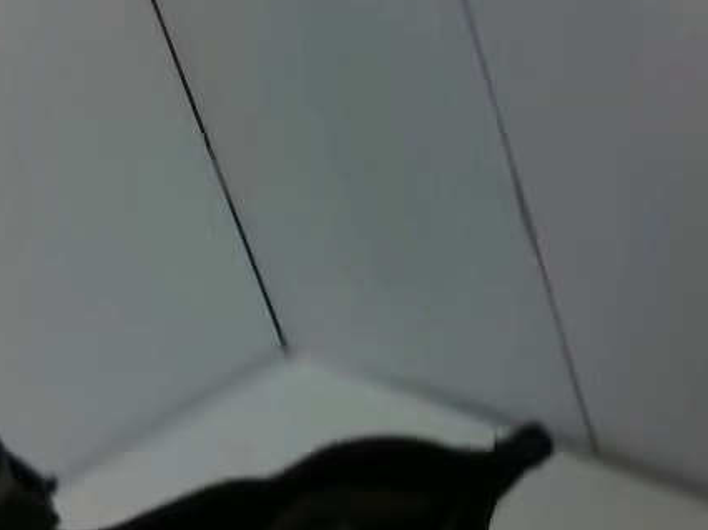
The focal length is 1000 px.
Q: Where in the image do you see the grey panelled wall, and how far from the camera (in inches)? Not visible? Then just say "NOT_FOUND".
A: x=328, y=63, 28.3 inches
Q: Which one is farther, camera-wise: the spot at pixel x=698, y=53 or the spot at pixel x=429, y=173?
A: The spot at pixel x=429, y=173
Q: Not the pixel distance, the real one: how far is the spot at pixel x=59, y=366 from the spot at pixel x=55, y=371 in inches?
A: Roughly 0.2 inches
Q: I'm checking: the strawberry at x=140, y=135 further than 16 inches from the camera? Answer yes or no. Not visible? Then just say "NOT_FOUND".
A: NOT_FOUND
